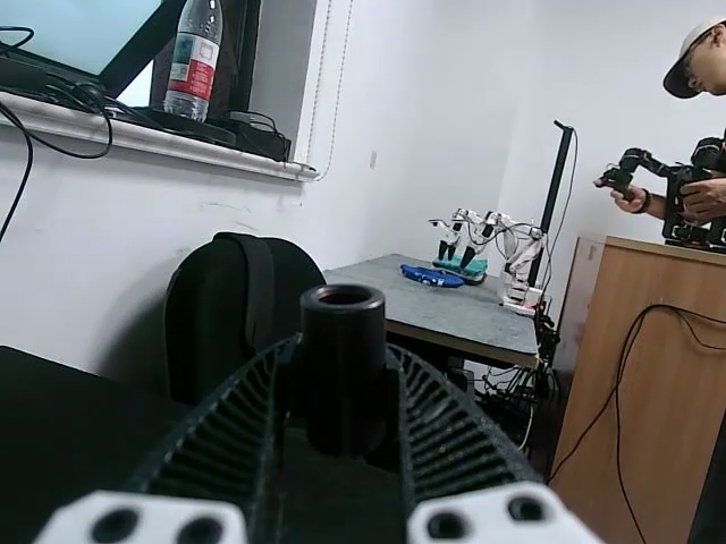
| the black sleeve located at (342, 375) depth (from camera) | 117mm |
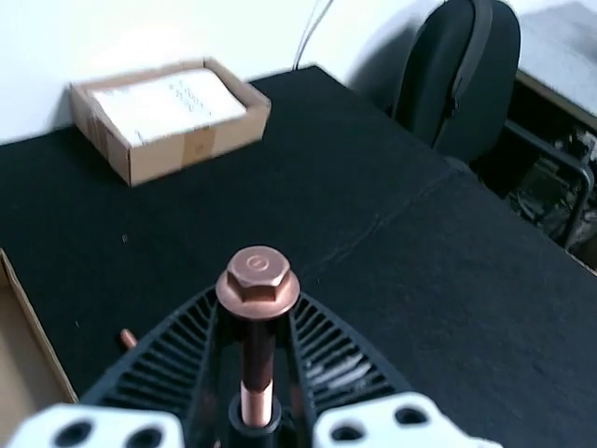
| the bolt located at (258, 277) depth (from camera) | 106mm |
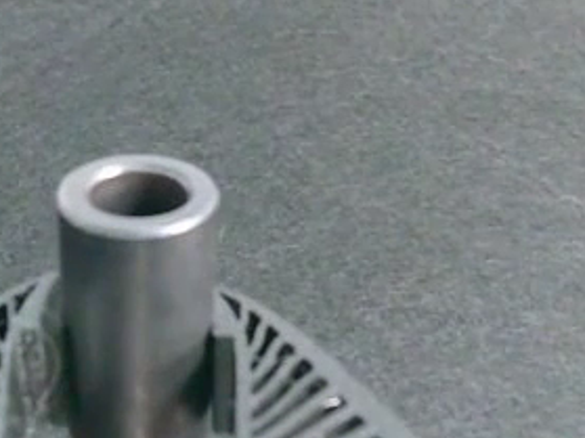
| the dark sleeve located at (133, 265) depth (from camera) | 111mm |
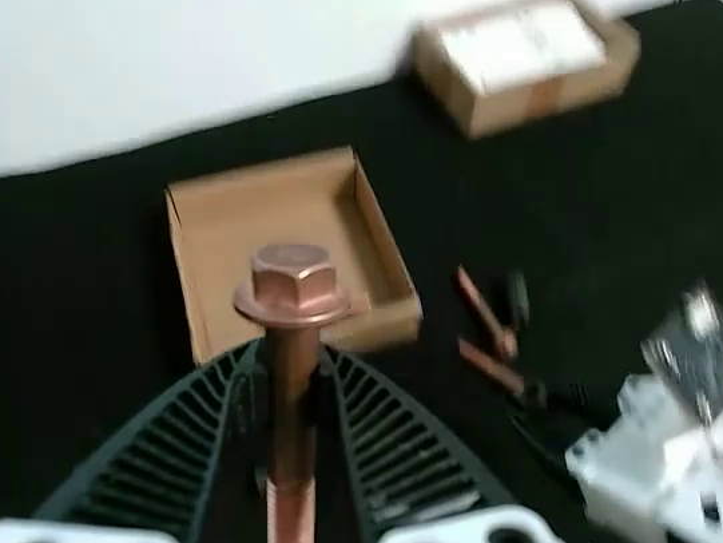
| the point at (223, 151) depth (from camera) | 599mm |
